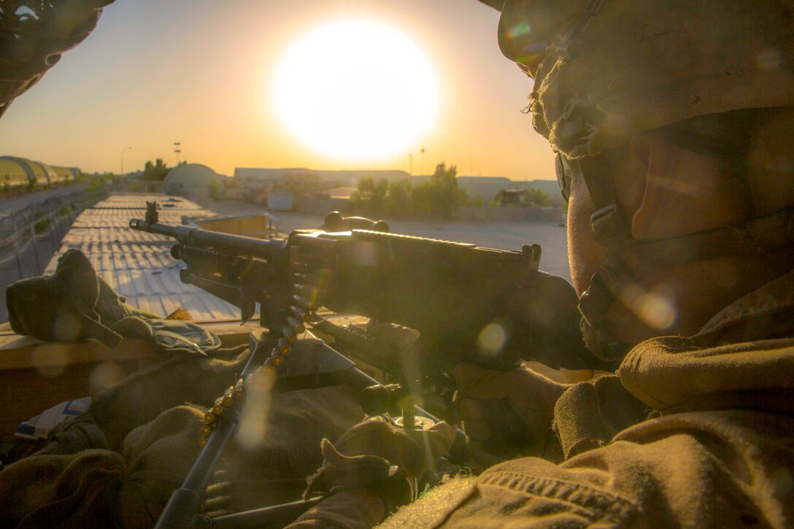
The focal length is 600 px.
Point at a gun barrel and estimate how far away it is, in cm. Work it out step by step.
Location: (214, 239)
Edge pixels: (129, 225), (282, 249)
Size in pixels = sqrt((282 - 129)^2 + (249 - 225)^2) = 155 px
Physical size: about 32.8 cm
Depth = focal length * physical size / size in pixels = 600 * 32.8 / 155 = 127.0 cm
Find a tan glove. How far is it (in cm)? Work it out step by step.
Location: (371, 471)
Edge pixels: (294, 525), (449, 425)
Size in pixels = sqrt((449 - 294)^2 + (525 - 425)^2) = 184 px
Physical size: about 18.8 cm
Depth = focal length * physical size / size in pixels = 600 * 18.8 / 184 = 61.3 cm
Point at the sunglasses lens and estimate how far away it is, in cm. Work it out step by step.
Location: (563, 176)
Edge pixels: (558, 152), (567, 201)
Size in pixels = sqrt((567 - 558)^2 + (201 - 152)^2) = 50 px
Physical size: about 4.9 cm
Depth = focal length * physical size / size in pixels = 600 * 4.9 / 50 = 58.8 cm
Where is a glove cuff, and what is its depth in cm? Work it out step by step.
Location: (362, 477)
Edge pixels: (317, 469), (416, 489)
Size in pixels = sqrt((416 - 317)^2 + (489 - 469)^2) = 101 px
Physical size: about 10.1 cm
Depth = focal length * physical size / size in pixels = 600 * 10.1 / 101 = 60.0 cm
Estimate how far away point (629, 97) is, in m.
0.462
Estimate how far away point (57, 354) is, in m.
1.065
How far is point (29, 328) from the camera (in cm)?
105.1
